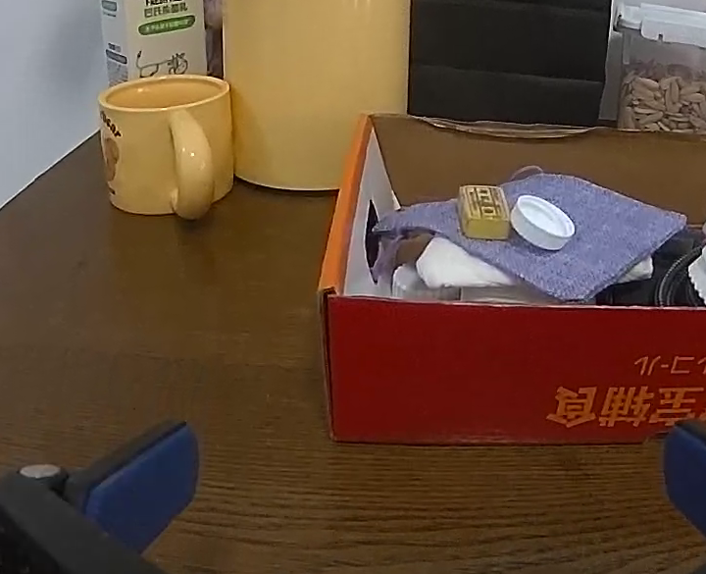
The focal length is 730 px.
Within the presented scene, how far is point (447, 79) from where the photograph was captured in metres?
0.612

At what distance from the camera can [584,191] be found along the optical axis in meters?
0.367

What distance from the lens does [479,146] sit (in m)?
0.455

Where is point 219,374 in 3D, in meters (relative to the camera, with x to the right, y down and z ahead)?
(-0.063, 0.041, 0.340)

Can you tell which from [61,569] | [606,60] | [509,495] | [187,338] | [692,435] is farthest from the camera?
[606,60]

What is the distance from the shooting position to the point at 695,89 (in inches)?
21.95

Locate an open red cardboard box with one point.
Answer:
(643, 381)

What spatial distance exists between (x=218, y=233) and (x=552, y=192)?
0.216 meters

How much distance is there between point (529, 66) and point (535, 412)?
402 mm

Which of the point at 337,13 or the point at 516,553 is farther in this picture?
the point at 337,13

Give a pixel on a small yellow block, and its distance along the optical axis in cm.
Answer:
[484, 211], 33.3 cm

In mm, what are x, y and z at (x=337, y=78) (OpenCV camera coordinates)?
(-12, -142, 488)

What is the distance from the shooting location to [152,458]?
12.3 centimetres

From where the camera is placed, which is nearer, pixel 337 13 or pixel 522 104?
pixel 337 13

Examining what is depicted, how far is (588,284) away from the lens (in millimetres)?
297

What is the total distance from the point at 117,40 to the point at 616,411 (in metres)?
0.495

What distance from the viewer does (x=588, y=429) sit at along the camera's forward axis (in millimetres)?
281

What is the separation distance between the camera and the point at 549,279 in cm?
30.3

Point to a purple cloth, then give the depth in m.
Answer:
(601, 241), 0.324 m

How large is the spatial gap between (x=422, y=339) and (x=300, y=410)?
79 millimetres

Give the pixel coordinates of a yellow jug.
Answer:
(315, 13)
